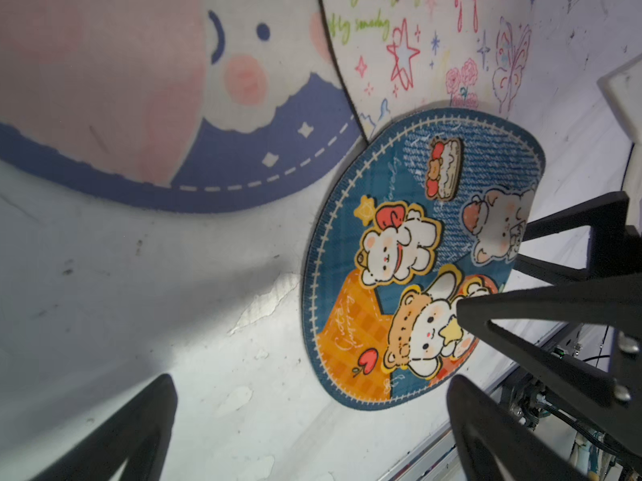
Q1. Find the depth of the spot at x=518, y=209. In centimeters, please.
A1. Roughly 18.1 cm.

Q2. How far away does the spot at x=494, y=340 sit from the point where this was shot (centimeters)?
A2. It's 14.7 cm away.

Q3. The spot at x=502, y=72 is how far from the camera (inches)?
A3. About 6.9 in from the camera.

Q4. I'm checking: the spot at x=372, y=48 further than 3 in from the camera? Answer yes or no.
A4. Yes.

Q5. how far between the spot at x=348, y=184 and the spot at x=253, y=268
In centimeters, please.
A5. roughly 5.6 cm

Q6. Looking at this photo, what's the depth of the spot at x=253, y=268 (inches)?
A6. 4.5 in.

